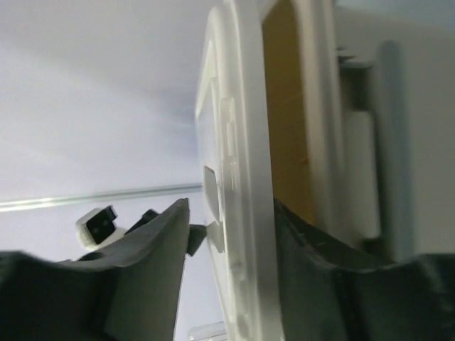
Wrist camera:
Input: How much space is there between your fingertips and the lid located at (231,106)? Answer in cm. Reply in plain English.
Output: My estimate: 5.5 centimeters.
